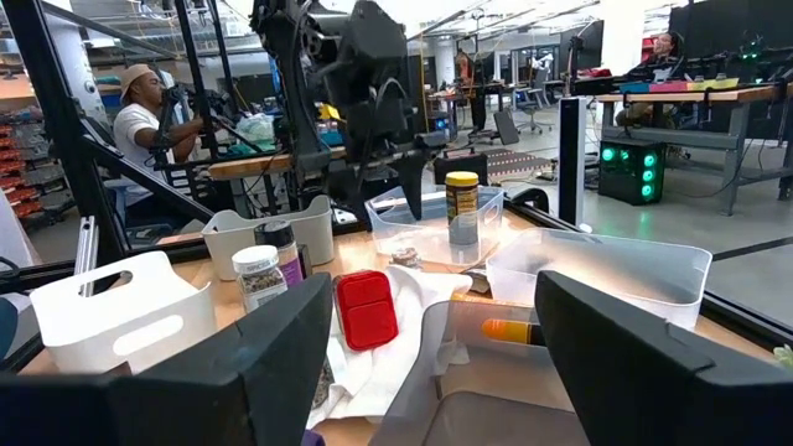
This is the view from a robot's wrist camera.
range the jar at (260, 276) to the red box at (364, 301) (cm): 11.5
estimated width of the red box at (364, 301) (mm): 49
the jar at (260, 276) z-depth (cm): 39.9
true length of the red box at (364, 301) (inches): 2.7
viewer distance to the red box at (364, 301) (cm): 35.9
